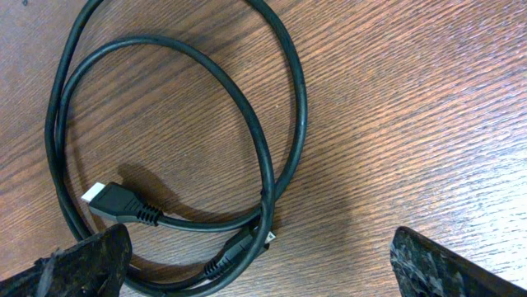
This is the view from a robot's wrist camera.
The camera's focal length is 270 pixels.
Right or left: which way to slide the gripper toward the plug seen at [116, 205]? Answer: left
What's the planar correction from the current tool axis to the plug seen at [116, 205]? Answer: 8.9 centimeters to the left; 2.8 centimeters down
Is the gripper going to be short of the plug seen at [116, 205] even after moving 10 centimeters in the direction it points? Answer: nope
